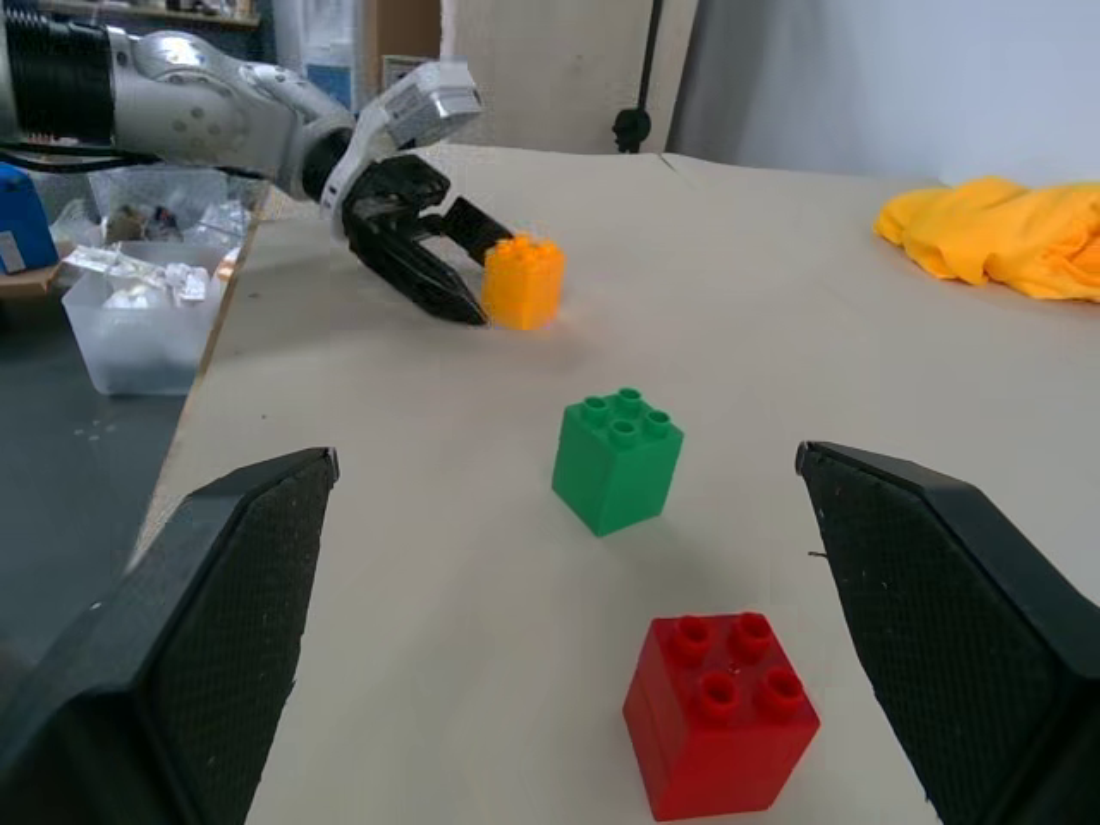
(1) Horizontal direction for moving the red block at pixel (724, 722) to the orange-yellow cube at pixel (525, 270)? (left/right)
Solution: left
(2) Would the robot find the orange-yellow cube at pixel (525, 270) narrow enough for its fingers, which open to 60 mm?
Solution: yes
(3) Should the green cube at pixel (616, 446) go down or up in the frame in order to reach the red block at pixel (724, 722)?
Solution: down
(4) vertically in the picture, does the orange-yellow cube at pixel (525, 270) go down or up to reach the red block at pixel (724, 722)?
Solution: down
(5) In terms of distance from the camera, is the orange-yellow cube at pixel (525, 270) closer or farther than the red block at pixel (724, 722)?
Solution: farther
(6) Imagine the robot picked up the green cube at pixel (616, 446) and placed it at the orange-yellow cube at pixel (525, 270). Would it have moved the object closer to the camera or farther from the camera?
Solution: farther
